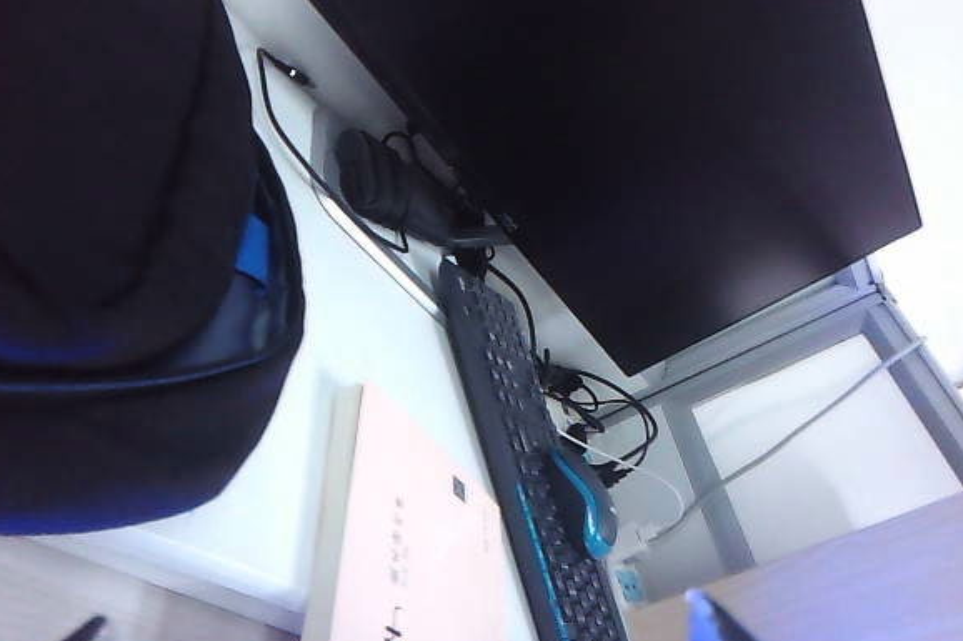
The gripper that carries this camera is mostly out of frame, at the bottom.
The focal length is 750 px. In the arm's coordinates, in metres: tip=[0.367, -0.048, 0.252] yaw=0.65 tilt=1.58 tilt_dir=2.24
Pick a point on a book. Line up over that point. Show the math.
Book: pixel (414, 588)
Where the gripper would land: below the image
Error right in the image ≈ 0.182 m
Error up in the image ≈ 0.225 m
Image right, in the arm's axes = (cos(yaw), sin(yaw)) = (cos(0.65), sin(0.65)) = (0.796, 0.605)
Image up, in the arm's axes = (-sin(yaw), cos(yaw)) = (-0.605, 0.796)
Move = error right × image right + error up × image up = 0.182 × (0.796, 0.605) + 0.225 × (-0.605, 0.796) = (0.009, 0.289) m
Goal = tip + move = (0.367, -0.048) + (0.009, 0.289) = (0.376, 0.241) m
Distance to move = √(0.009² + 0.289²) = 0.289 m
Lined up already (within 0.02 m)? 0.289 ≥ 0.02, so no
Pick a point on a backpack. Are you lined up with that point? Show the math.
Backpack: pixel (80, 220)
Where the gripper would land: below the image
Error right in the image ≈ -0.061 m
Error up in the image ≈ 0.137 m
Image right, in the arm's axes = (cos(yaw), sin(yaw)) = (cos(0.65), sin(0.65)) = (0.796, 0.605)
Image up, in the arm's axes = (-sin(yaw), cos(yaw)) = (-0.605, 0.796)
Move = error right × image right + error up × image up = -0.061 × (0.796, 0.605) + 0.137 × (-0.605, 0.796) = (-0.131, 0.072) m
Goal = tip + move = (0.367, -0.048) + (-0.131, 0.072) = (0.236, 0.024) m
Distance to move = √((-0.131)² + 0.072²) = 0.149 m
Lined up (within 0.02 m)? 0.149 ≥ 0.02, so no
